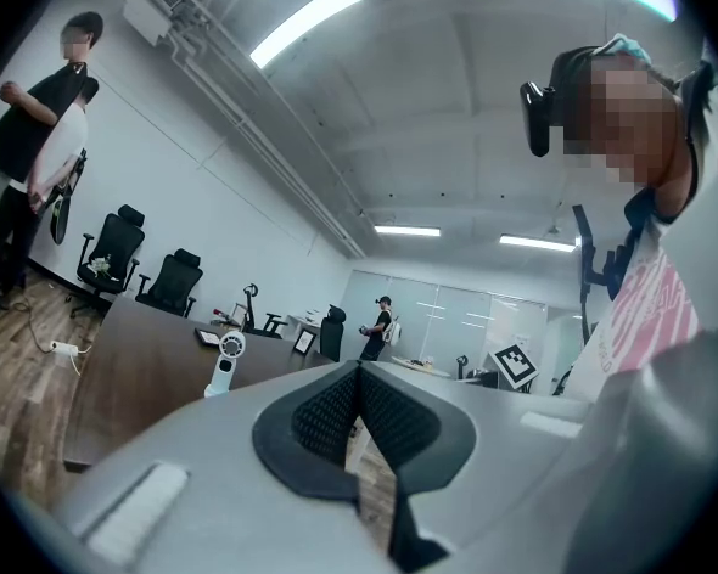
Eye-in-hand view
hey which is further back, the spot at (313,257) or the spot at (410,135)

spot at (313,257)

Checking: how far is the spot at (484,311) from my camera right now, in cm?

317

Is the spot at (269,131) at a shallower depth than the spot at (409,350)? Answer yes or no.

yes

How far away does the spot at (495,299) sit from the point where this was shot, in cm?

315

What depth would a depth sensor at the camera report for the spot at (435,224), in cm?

380

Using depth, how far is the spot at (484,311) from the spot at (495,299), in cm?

34

